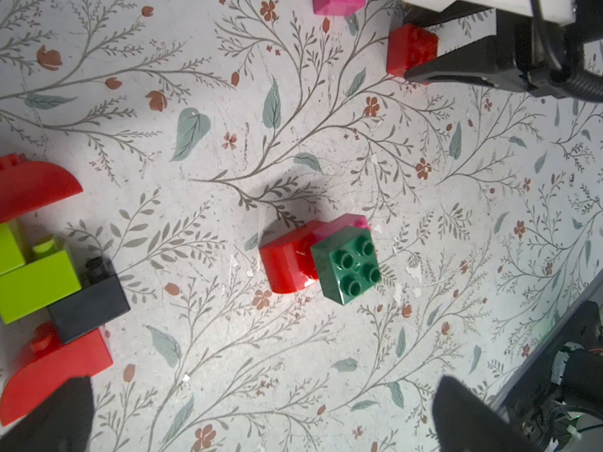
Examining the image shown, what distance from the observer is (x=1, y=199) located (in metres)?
0.132

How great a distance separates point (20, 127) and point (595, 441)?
2.405 ft

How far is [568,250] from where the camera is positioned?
47.4cm

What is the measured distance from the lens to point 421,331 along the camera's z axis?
338 millimetres

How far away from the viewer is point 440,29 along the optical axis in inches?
12.50

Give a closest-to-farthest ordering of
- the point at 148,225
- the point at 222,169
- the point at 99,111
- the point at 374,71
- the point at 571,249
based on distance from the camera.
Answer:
the point at 99,111 → the point at 148,225 → the point at 222,169 → the point at 374,71 → the point at 571,249

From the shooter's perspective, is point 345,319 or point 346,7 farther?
point 345,319

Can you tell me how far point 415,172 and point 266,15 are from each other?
17.4 centimetres

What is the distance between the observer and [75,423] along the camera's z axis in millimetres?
85

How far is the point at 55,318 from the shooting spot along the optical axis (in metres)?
0.148

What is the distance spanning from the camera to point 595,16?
197mm

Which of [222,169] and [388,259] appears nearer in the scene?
[222,169]

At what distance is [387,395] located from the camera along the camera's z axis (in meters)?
0.320

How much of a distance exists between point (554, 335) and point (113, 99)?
526mm

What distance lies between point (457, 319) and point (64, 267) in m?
0.339

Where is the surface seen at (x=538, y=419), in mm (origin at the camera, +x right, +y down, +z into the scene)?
(256, 197, 443)

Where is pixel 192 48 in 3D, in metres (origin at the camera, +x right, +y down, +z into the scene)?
(-0.066, -0.100, 0.197)

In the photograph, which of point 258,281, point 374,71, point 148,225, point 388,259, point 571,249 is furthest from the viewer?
point 571,249

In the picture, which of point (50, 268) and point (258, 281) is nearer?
point (50, 268)

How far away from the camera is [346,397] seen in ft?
0.964

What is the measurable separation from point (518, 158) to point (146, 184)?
15.03 inches

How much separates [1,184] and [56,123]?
0.150ft

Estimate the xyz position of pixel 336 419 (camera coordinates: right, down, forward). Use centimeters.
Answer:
(2.4, 13.8, 29.0)
